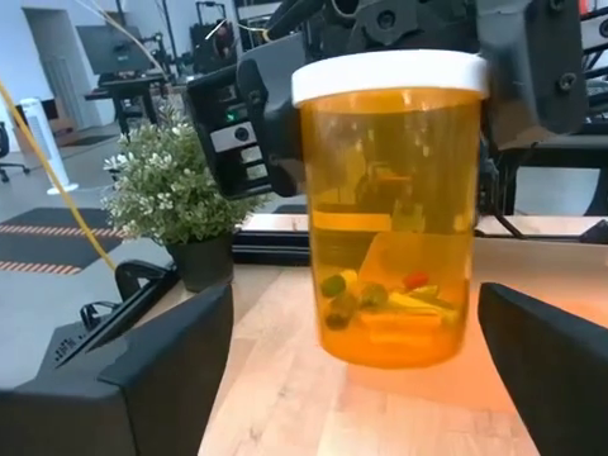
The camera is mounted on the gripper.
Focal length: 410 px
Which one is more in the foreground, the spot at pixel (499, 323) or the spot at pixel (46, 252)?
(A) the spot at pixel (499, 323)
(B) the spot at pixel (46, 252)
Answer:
A
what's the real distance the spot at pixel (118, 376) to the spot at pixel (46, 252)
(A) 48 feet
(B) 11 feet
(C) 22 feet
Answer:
B
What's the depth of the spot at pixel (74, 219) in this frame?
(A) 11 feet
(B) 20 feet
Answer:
A
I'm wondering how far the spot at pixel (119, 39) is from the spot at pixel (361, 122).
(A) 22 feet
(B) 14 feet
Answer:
B
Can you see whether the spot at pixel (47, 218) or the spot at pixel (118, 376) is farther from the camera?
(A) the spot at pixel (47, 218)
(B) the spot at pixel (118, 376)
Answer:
A
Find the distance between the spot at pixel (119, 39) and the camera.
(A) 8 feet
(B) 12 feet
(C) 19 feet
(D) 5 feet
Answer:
B
